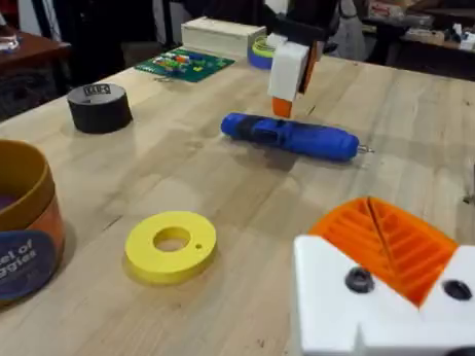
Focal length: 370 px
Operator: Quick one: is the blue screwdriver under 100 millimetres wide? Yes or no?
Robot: yes
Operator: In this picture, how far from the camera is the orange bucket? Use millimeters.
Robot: 290 millimetres
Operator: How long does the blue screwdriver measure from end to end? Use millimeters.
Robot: 230 millimetres
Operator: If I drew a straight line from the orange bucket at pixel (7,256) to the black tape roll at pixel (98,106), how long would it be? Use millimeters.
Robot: 321 millimetres
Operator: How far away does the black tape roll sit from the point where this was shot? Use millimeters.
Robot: 554 millimetres
